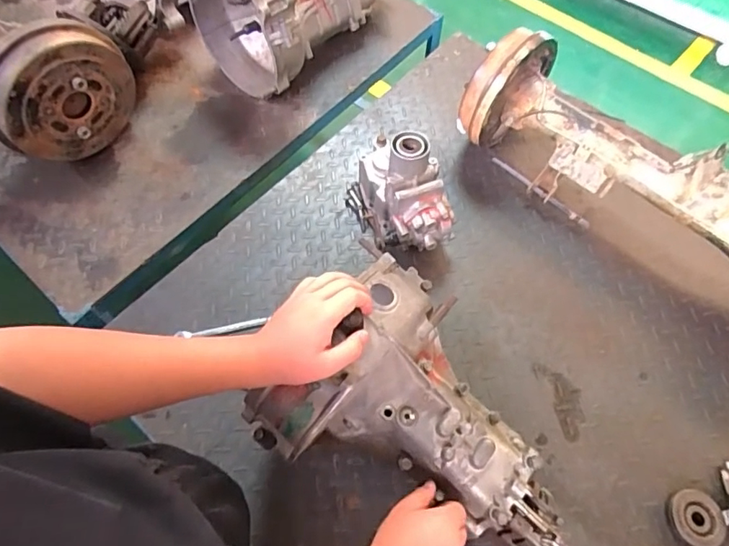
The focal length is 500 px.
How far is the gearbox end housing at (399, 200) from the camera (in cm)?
89.5
